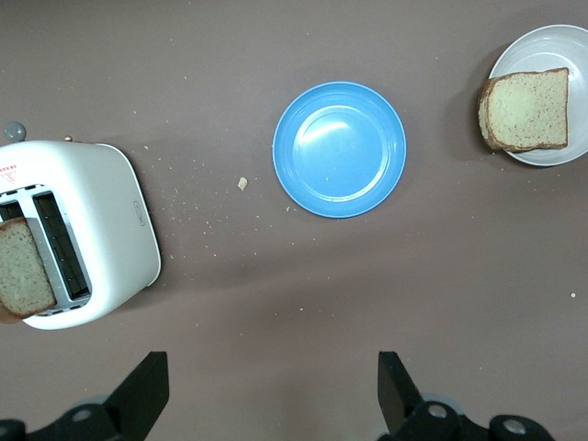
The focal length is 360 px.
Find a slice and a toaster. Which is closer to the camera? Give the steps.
Slice: at (524, 105), depth ≈ 50.6 cm
Toaster: at (76, 192), depth ≈ 40.1 cm
Compare the depths: 40.1 < 50.6
Answer: toaster
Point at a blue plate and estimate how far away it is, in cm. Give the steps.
Pixel: (340, 140)
Edges: (339, 82), (339, 217)
Size in the image = 217 − 82 = 135 px
Real size ≈ 19.9 cm
Depth = focal length × real size / size in the image = 360 × 19.9 / 135 = 53.1 cm
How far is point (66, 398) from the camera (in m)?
0.61
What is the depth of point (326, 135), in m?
0.54
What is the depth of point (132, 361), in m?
0.60
